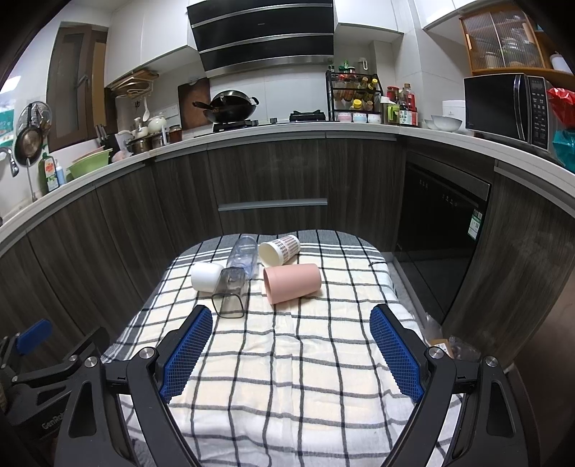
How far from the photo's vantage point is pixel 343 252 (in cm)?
58.9

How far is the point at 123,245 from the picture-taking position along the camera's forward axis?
0.847 meters

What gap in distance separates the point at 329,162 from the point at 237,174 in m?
0.465

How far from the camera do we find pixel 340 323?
0.384 m

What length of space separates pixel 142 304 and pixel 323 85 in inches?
70.37

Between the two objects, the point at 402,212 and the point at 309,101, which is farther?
the point at 309,101

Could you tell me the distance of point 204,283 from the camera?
0.448 metres

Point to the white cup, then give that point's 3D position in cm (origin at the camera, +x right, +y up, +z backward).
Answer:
(205, 276), at (-18.4, -6.2, -44.7)

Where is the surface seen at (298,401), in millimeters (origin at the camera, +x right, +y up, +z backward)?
(11, -218, -261)

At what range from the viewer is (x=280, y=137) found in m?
0.957

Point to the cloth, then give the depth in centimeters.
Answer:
[288, 359], 32.5 centimeters

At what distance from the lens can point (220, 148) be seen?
99.0cm

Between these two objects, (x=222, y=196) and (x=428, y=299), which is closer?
(x=428, y=299)

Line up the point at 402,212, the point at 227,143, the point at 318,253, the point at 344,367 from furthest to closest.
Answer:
the point at 402,212 → the point at 227,143 → the point at 318,253 → the point at 344,367

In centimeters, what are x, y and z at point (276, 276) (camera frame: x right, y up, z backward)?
(-2.8, -5.4, -41.4)

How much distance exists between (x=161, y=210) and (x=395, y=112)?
4.874 feet

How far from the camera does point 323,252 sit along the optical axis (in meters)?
0.593

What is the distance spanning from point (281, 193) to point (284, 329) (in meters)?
0.842

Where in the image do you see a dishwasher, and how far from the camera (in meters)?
(442, 230), 0.686 meters

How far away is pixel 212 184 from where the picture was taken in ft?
3.596
